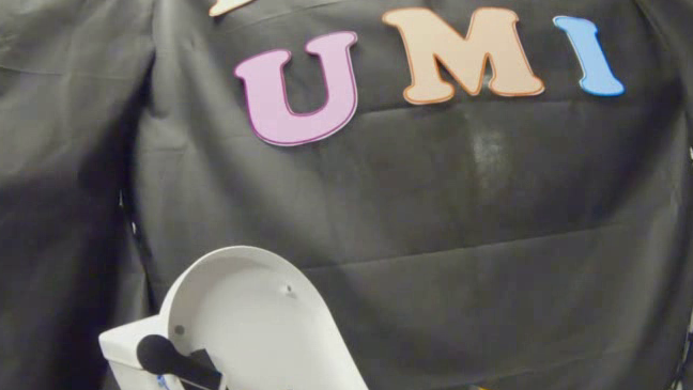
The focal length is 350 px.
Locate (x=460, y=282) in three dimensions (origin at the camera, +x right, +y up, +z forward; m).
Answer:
(0.248, -0.215, 0.711)

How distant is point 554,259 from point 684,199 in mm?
509

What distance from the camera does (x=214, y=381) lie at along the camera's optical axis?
294 mm

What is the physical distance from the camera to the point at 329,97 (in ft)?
2.55

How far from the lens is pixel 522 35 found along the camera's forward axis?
0.73 meters

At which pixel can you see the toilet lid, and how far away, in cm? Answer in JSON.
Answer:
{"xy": [258, 333], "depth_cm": 44.9}

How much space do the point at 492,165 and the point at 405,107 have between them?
9.47 inches

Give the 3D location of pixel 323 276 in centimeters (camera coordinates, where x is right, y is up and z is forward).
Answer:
(-5.2, -19.9, 73.8)

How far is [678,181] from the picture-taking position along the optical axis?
0.67m

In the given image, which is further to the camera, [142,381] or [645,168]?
[645,168]

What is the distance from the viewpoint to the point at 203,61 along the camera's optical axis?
85.9 centimetres

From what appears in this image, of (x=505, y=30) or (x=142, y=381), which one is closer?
(x=142, y=381)

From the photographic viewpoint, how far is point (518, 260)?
27.78 inches

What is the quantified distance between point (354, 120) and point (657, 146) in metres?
0.83

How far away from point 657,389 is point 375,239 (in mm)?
986

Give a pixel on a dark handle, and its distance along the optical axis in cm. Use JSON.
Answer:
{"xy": [178, 361], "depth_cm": 26.9}

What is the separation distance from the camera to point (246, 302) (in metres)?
0.46

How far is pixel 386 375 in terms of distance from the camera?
2.239ft

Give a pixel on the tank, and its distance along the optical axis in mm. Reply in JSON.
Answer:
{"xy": [138, 377], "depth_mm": 288}
